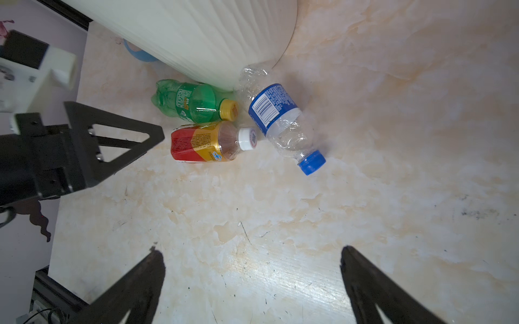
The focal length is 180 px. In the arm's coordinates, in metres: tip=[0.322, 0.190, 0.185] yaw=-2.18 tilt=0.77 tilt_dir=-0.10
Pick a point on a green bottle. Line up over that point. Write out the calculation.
Green bottle: pixel (195, 103)
Going straight down, the gripper lands at: (304, 215)
Offset right in the image ≈ -0.140 m
Offset up in the image ≈ 0.153 m
Image right, in the arm's axes = (cos(yaw), sin(yaw)) = (cos(-2.18), sin(-2.18)) = (-0.572, -0.820)
Image up, in the arm's axes = (-sin(yaw), cos(yaw)) = (0.820, -0.572)
Move = offset right × image right + offset up × image up = -0.140 × (-0.572, -0.820) + 0.153 × (0.820, -0.572) = (0.206, 0.027) m
New position = tip + move = (0.322, 0.190) + (0.206, 0.027) = (0.528, 0.217) m
Distance to move = √(0.206² + 0.027²) = 0.208 m
Lined up before the move (within 0.02 m)? 0.208 ≥ 0.02, so no
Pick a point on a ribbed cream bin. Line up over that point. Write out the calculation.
Ribbed cream bin: pixel (208, 37)
Going straight down, the gripper lands at: (304, 215)
Offset right in the image ≈ -0.067 m
Offset up in the image ≈ 0.180 m
Image right, in the arm's axes = (cos(yaw), sin(yaw)) = (cos(-2.18), sin(-2.18)) = (-0.572, -0.820)
Image up, in the arm's axes = (-sin(yaw), cos(yaw)) = (0.820, -0.572)
Move = offset right × image right + offset up × image up = -0.067 × (-0.572, -0.820) + 0.180 × (0.820, -0.572) = (0.186, -0.048) m
New position = tip + move = (0.322, 0.190) + (0.186, -0.048) = (0.508, 0.142) m
Distance to move = √(0.186² + (-0.048)²) = 0.192 m
Lined up before the move (within 0.02 m)? 0.192 ≥ 0.02, so no
